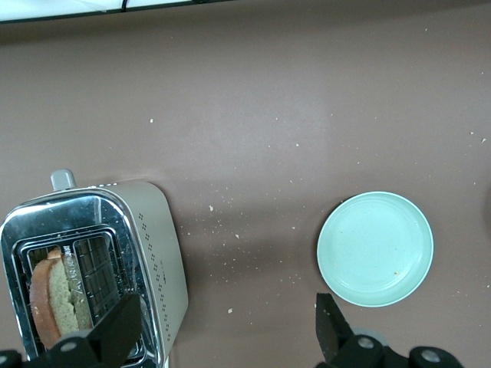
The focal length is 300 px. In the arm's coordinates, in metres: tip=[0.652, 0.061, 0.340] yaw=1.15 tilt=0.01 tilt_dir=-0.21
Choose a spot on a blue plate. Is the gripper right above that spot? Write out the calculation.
Blue plate: pixel (376, 239)
Going straight down, the gripper lands at: (242, 204)
Offset right in the picture ≈ 0.232 m
Offset up in the picture ≈ -0.065 m
Picture right, in the arm's axes = (cos(yaw), sin(yaw)) = (cos(1.15), sin(1.15)) = (0.408, 0.913)
Picture up, in the arm's axes = (-sin(yaw), cos(yaw)) = (-0.913, 0.408)
Move = offset right * picture right + offset up * picture up = 0.232 * (0.408, 0.913) + (-0.065) * (-0.913, 0.408) = (0.154, 0.185) m
Target = tip + move = (0.652, 0.061) + (0.154, 0.185) = (0.806, 0.246) m
Length of the move = sqrt(0.154^2 + 0.185^2) = 0.241 m
Lined up (within 0.02 m)? 0.241 >= 0.02, so no
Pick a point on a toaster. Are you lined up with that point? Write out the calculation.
Toaster: pixel (113, 230)
Going straight down, the gripper lands at: (242, 204)
Offset right in the picture ≈ -0.140 m
Offset up in the picture ≈ 0.001 m
Picture right, in the arm's axes = (cos(yaw), sin(yaw)) = (cos(1.15), sin(1.15)) = (0.408, 0.913)
Picture up, in the arm's axes = (-sin(yaw), cos(yaw)) = (-0.913, 0.408)
Move = offset right * picture right + offset up * picture up = -0.140 * (0.408, 0.913) + 0.001 * (-0.913, 0.408) = (-0.058, -0.127) m
Target = tip + move = (0.652, 0.061) + (-0.058, -0.127) = (0.594, -0.066) m
Length of the move = sqrt((-0.058)^2 + (-0.127)^2) = 0.140 m
Lined up (within 0.02 m)? 0.140 >= 0.02, so no
